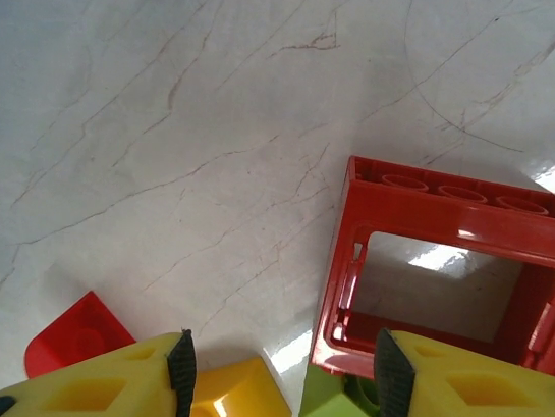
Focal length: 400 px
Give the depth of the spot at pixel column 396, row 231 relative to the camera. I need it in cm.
10.0 centimetres

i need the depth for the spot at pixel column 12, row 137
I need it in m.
0.148 metres

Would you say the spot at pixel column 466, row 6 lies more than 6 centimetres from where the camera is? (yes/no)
yes

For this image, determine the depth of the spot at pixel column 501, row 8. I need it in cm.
10.8 centimetres

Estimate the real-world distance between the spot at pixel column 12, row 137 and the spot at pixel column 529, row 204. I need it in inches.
6.9 inches

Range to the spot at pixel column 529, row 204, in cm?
11.0 centimetres

